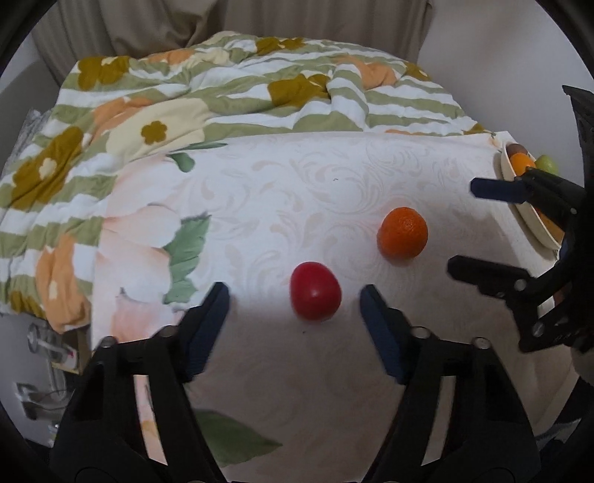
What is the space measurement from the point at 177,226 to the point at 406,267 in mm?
174

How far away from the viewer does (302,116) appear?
0.442m

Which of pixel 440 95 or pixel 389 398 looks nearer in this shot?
pixel 389 398

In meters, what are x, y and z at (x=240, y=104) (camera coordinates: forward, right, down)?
(0.493, -0.137, -0.299)

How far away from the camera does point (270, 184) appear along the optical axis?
0.179 metres

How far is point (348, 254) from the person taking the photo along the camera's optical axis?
0.156 m

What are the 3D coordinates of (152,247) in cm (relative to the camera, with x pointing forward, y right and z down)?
(14.6, -10.7, 1.5)

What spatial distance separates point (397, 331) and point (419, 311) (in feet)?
0.280

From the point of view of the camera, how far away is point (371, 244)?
16.1 cm

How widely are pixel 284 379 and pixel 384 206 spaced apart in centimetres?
14.8

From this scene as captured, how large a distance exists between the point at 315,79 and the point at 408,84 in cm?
39.6

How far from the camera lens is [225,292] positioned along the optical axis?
109 millimetres

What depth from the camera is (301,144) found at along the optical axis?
20.3 centimetres

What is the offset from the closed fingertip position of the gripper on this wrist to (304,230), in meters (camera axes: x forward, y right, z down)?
(0.032, 0.006, -0.032)

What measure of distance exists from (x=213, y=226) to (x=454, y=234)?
0.671 ft

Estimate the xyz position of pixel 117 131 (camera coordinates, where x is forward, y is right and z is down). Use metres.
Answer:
(0.403, -0.447, -0.239)

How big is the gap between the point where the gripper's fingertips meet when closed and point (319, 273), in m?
0.017

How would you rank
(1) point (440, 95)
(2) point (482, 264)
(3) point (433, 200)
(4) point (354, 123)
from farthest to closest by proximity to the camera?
1. (1) point (440, 95)
2. (4) point (354, 123)
3. (3) point (433, 200)
4. (2) point (482, 264)

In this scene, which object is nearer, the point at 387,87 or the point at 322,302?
the point at 322,302

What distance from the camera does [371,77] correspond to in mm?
623

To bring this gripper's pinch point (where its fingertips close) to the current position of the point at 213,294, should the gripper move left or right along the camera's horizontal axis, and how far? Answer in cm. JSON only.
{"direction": "left", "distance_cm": 3.9}

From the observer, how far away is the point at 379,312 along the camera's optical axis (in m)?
0.087

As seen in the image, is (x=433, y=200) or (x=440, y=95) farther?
(x=440, y=95)

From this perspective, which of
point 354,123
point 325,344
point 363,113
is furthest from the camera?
point 363,113

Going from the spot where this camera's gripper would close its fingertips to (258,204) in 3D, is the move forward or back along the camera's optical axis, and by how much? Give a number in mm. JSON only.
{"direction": "forward", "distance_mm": 39}

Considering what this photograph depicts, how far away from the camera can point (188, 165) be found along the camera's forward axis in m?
0.182

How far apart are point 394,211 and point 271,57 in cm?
82.5
